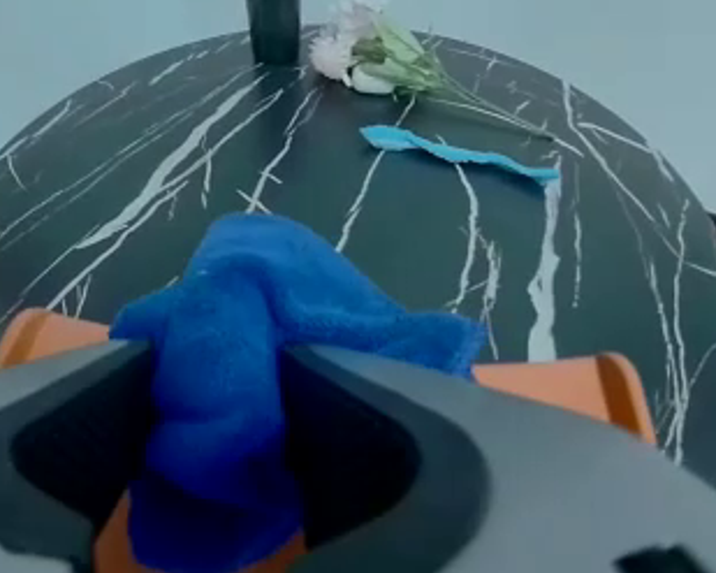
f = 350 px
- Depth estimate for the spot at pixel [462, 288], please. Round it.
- 0.25 m.
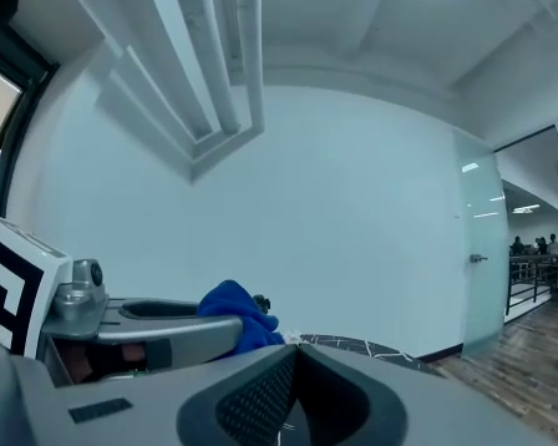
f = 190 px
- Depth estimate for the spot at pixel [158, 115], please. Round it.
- 0.99 m.
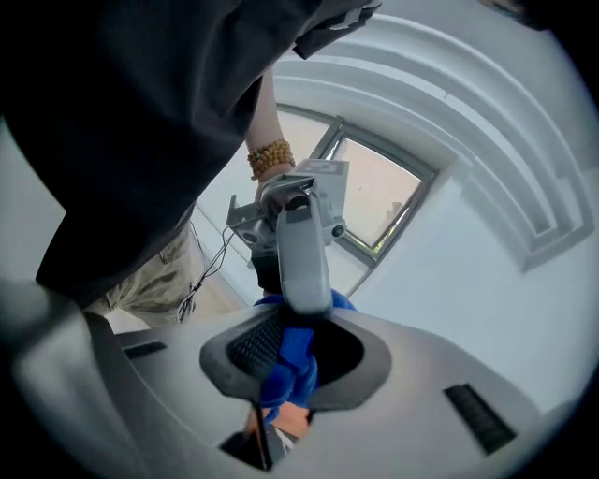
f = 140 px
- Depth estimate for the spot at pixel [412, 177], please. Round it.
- 0.95 m.
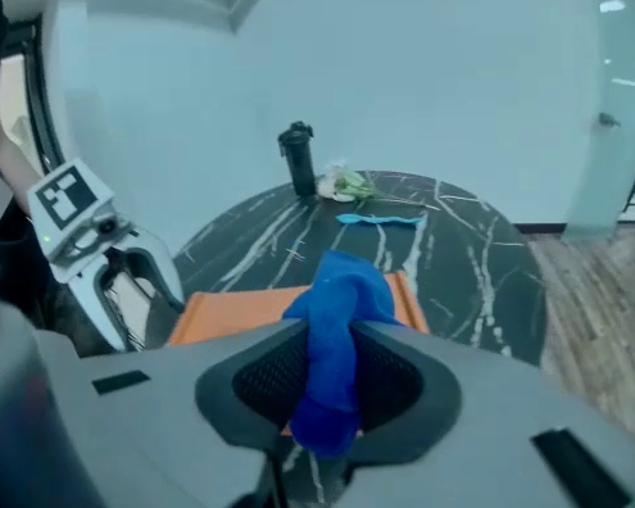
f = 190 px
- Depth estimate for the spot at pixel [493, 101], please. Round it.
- 0.60 m.
